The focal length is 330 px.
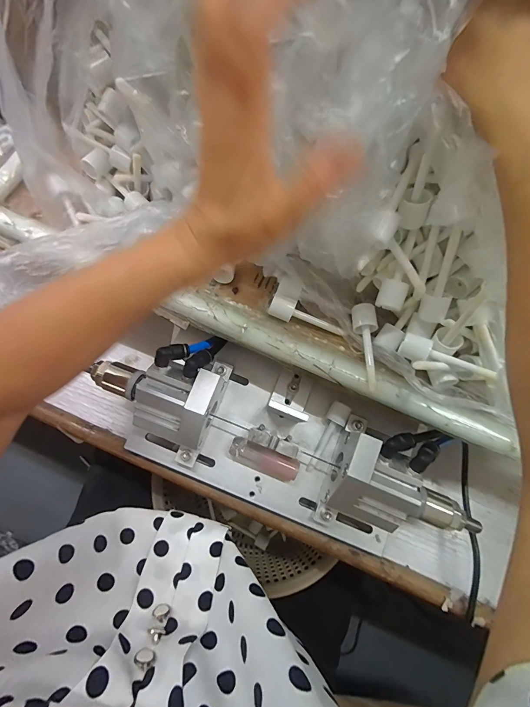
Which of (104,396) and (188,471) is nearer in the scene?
(188,471)

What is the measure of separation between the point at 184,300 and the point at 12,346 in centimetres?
13.3

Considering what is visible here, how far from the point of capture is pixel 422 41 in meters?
0.160

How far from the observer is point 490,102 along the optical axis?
16.0cm

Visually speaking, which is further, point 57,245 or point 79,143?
point 79,143

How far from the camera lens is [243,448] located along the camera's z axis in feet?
1.075

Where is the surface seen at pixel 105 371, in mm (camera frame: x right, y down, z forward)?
(-149, 16, 307)

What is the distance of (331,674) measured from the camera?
457 millimetres

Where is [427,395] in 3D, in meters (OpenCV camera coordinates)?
(0.133, 0.035, 0.268)

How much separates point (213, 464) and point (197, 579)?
0.114 m

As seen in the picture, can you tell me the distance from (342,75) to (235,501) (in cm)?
34.6

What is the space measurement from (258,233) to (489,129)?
0.406 feet

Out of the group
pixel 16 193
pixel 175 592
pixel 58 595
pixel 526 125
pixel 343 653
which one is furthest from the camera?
pixel 343 653

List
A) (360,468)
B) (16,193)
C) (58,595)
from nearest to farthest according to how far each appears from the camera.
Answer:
(58,595)
(360,468)
(16,193)

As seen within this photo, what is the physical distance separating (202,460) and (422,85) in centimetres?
33.0

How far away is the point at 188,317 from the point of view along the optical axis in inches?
11.72

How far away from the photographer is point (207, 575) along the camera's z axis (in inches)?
8.94

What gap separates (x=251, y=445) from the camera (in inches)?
13.10

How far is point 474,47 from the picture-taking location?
0.536ft

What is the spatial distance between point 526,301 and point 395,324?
130 millimetres

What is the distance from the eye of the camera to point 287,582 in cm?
44.7

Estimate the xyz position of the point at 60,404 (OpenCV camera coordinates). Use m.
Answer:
(-0.231, 0.057, 0.371)
